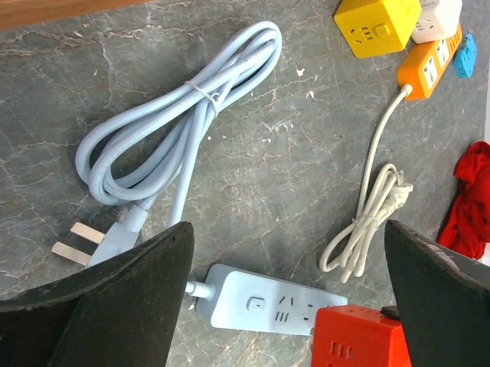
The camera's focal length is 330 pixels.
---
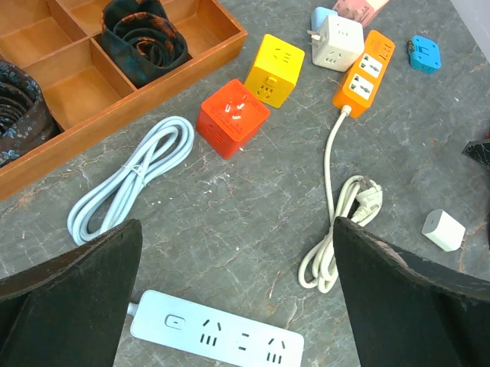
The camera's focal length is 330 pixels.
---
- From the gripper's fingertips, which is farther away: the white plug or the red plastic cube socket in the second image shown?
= white plug
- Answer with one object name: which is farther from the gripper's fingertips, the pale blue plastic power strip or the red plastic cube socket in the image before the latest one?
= pale blue plastic power strip
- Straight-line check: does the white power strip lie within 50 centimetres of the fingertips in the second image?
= Yes.
